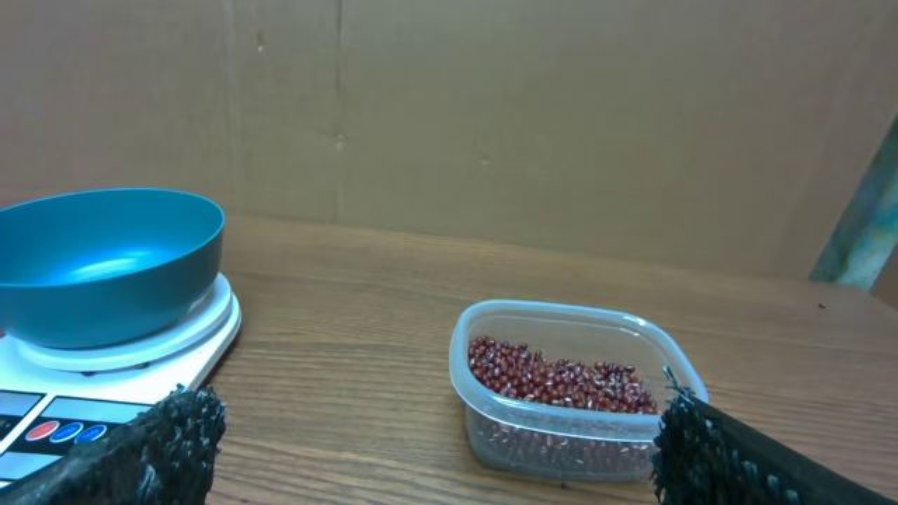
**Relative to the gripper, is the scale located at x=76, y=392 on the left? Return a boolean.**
true

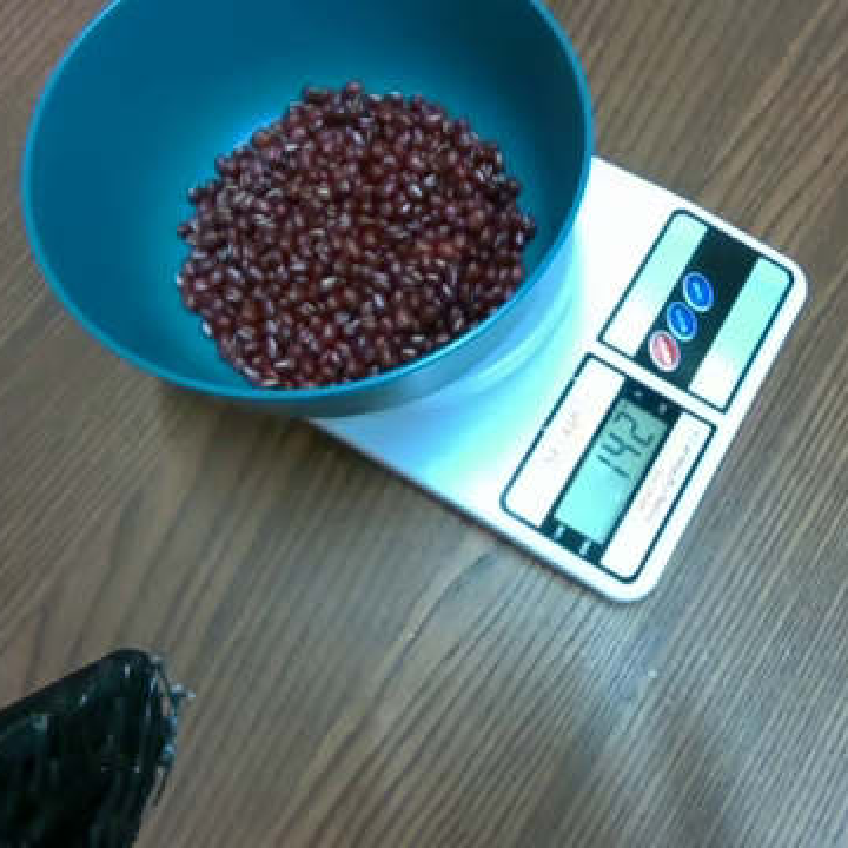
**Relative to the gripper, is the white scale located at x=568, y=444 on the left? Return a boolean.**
false

